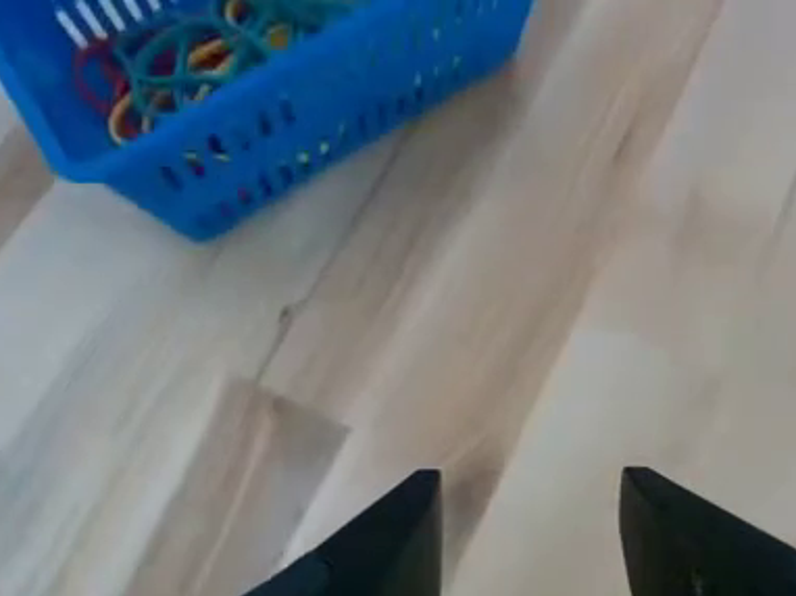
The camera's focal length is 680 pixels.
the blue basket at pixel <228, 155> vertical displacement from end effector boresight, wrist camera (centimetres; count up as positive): 5.1
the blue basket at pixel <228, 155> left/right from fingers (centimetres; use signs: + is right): -7.7
